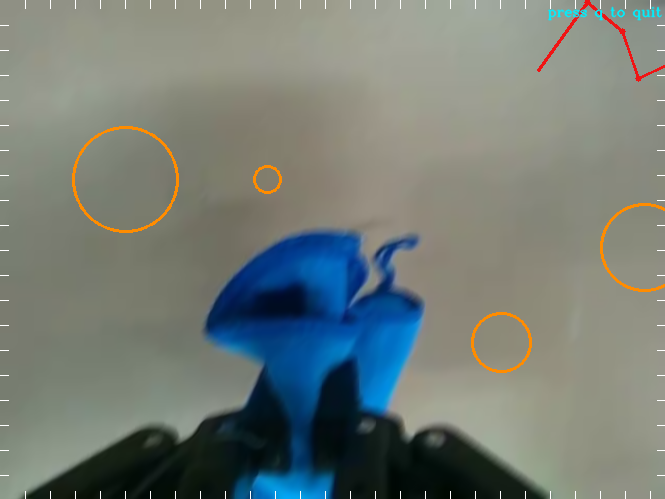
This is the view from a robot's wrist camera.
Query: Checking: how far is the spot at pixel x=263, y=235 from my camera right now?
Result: Looks like 29.0 centimetres.
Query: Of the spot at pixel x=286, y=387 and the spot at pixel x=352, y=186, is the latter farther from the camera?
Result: Yes.
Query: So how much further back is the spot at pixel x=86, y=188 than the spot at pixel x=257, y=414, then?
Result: 16.0 centimetres behind.
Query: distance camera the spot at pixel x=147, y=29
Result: It's about 23.2 centimetres away.
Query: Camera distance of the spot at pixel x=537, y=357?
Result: About 34.1 centimetres.
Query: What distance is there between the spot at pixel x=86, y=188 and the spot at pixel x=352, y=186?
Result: ~18.2 centimetres
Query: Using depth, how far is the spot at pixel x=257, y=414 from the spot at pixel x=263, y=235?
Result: approx 18.8 centimetres
